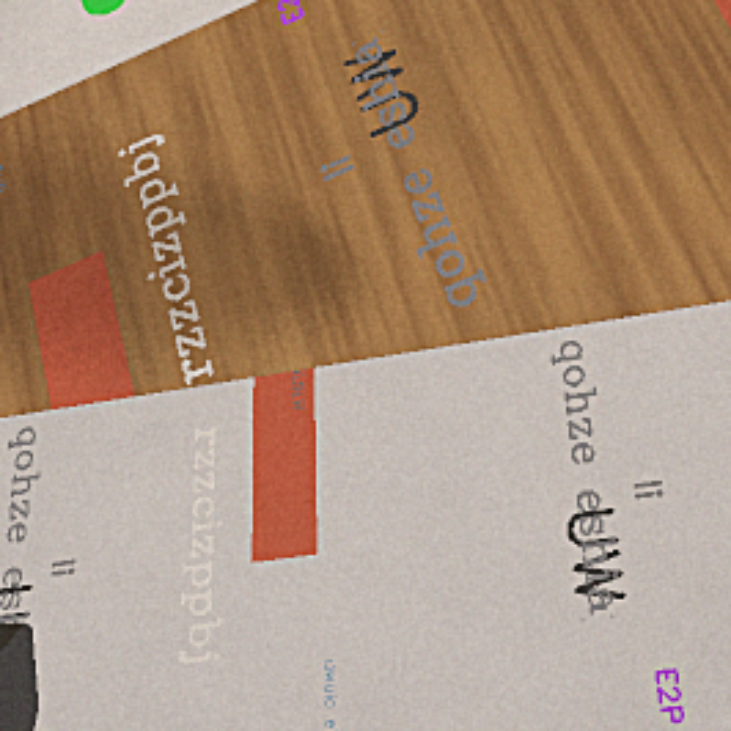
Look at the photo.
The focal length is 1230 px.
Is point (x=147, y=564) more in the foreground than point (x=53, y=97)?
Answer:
Yes.
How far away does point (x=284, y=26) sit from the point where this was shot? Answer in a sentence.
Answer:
The depth is 12.2 inches.
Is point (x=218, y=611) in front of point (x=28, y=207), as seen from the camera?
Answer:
Yes.
